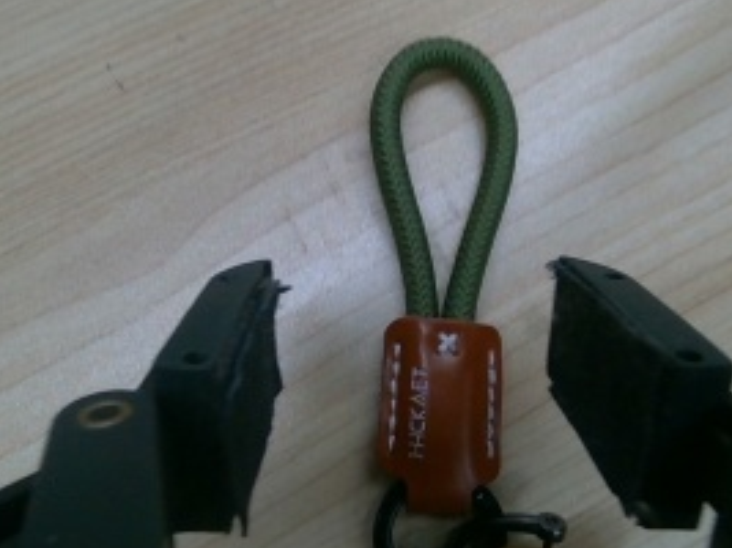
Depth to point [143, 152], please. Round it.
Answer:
I'd estimate 6 inches.
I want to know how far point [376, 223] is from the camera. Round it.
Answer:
I'd say 5 inches.
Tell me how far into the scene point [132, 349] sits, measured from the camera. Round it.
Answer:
Somewhere near 5 inches.
